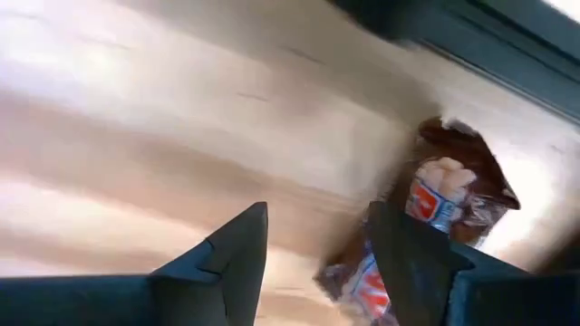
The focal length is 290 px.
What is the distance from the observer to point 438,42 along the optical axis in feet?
0.302

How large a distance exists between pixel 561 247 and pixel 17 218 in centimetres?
23.8

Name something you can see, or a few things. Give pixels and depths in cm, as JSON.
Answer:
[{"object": "brown bar", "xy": [439, 204], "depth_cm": 10.3}]

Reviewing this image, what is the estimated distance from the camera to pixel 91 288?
35mm

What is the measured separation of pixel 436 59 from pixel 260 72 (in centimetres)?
5.8

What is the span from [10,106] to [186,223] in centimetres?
6.8

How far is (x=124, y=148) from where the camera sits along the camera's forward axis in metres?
0.103

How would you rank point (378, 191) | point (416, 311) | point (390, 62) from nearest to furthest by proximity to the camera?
point (416, 311), point (390, 62), point (378, 191)

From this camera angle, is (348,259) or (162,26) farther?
(348,259)

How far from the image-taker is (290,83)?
0.097 m

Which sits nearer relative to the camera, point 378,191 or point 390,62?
point 390,62

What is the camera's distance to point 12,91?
0.299 ft

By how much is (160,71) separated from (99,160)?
0.041 metres

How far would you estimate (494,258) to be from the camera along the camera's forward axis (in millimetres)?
64

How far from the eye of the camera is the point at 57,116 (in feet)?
0.314

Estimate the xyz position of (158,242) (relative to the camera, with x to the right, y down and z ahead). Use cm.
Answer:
(-5.7, 3.2, 12.2)

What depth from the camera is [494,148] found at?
0.375 ft

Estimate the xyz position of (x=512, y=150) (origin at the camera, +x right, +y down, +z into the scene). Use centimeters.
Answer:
(8.6, -0.6, 11.5)
